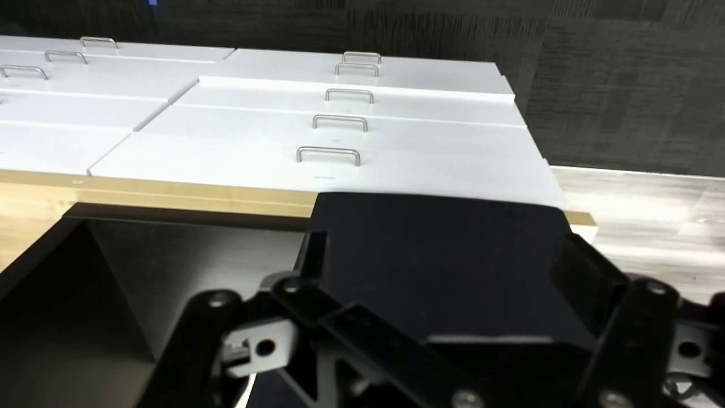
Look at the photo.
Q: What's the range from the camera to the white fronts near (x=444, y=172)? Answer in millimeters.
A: The camera is 713 millimeters from the white fronts near (x=444, y=172).
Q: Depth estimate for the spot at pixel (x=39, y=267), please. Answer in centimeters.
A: It's roughly 55.8 centimeters from the lens.
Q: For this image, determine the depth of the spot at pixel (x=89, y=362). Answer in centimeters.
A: Its depth is about 66.8 centimeters.
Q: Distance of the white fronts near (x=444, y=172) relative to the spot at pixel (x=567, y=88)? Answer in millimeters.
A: Around 946 millimeters, point to point.
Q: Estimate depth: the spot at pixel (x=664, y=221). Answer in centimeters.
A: That's 167.1 centimeters.
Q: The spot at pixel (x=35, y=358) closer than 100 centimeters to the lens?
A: Yes.
